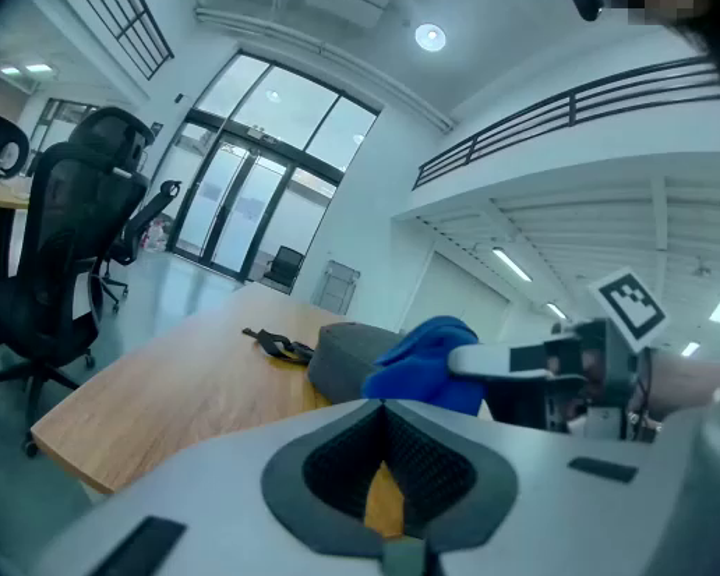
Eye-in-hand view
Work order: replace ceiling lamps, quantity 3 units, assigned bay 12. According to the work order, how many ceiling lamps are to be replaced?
3 units.
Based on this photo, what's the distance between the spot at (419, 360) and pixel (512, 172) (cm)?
It comes to 225 cm.
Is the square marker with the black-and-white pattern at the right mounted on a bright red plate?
No, its border is white.
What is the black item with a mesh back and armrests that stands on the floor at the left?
An office chair.
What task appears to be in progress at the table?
Handling a grey item with grippers.
